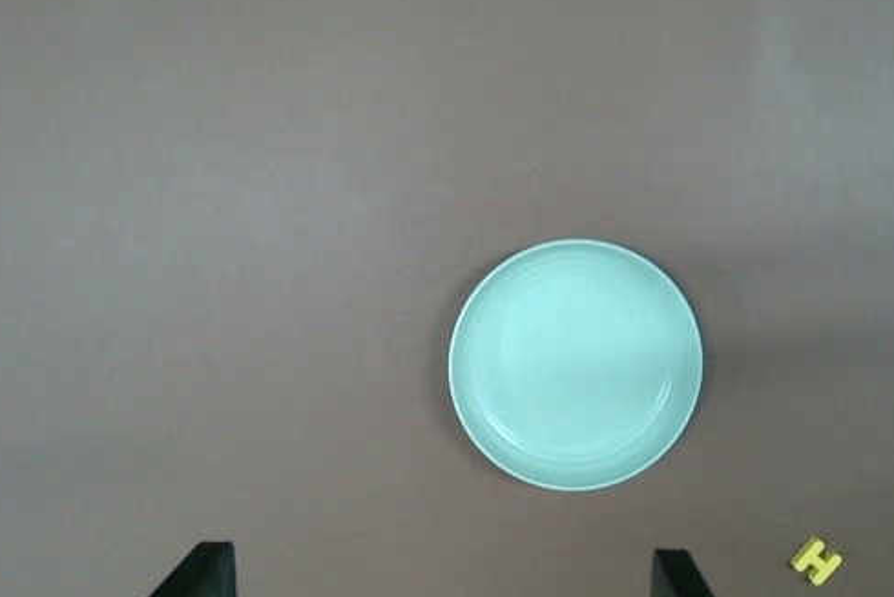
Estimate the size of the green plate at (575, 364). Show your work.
Real size ≈ 20.1 cm
Edges: (447, 365), (703, 365)
Size in the image = 703 - 447 = 256 px
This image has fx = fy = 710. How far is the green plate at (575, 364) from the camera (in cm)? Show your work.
Depth = focal length * real size / size in the image = 710 * 20.1 / 256 = 55.7 cm
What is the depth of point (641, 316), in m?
0.569
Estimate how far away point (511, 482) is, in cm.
59.1
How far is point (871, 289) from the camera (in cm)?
57.5
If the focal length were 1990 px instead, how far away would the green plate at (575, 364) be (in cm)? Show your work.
Depth = focal length * real size / size in the image = 1990 * 20.1 / 256 = 156.2 cm
